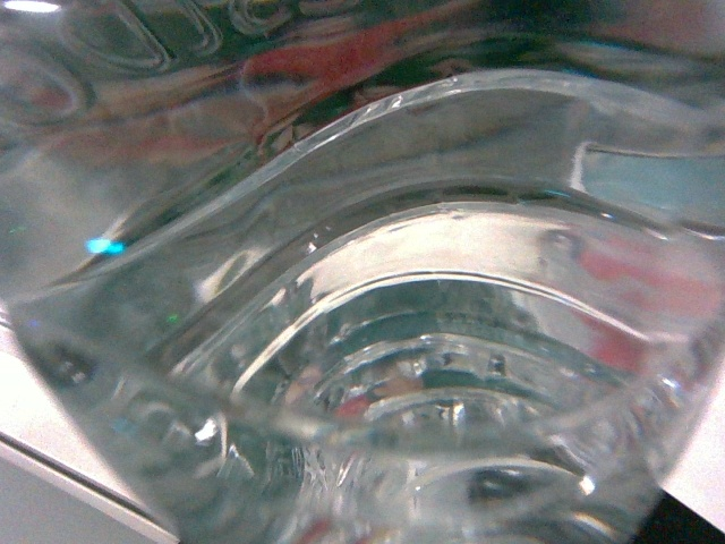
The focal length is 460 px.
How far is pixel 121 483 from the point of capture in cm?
19.8

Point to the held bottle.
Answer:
(363, 294)

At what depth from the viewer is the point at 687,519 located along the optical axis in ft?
0.225

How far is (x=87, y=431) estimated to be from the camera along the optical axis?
8.44 inches
